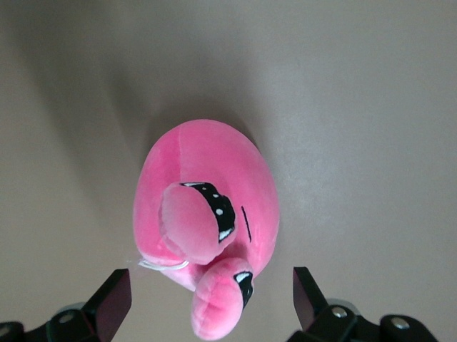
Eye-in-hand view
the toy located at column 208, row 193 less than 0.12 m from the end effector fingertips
yep
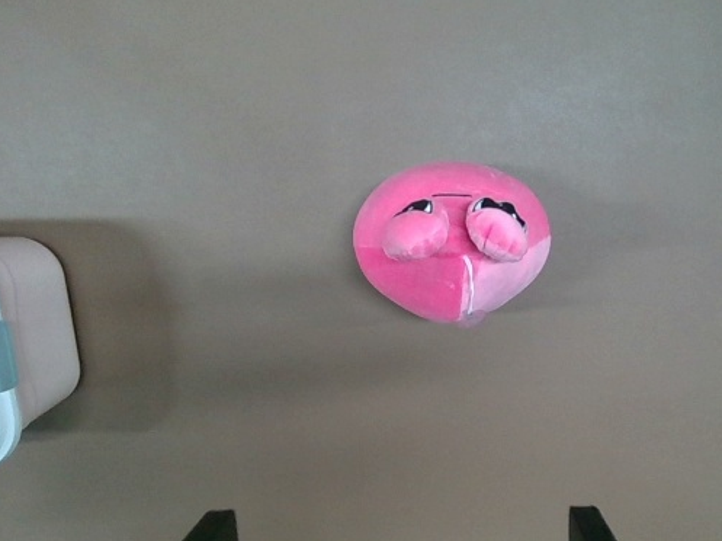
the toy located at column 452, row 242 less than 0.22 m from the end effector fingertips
nope
